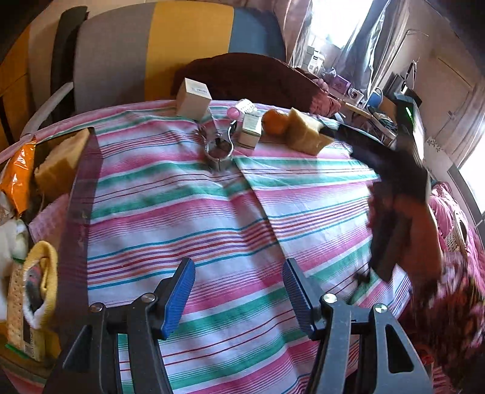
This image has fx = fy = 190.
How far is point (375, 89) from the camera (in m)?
1.203
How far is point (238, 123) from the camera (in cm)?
28.4
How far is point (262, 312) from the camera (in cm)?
15.2
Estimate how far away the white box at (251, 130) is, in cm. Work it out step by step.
True span ~ 3.1 cm
Endpoints: (241, 127), (261, 133)
Span in pixels = sqrt((261 - 241)**2 + (133 - 127)**2) = 21 px
Depth = focal length * true span / span in pixels = 190 * 3.1 / 21 = 28.0 cm
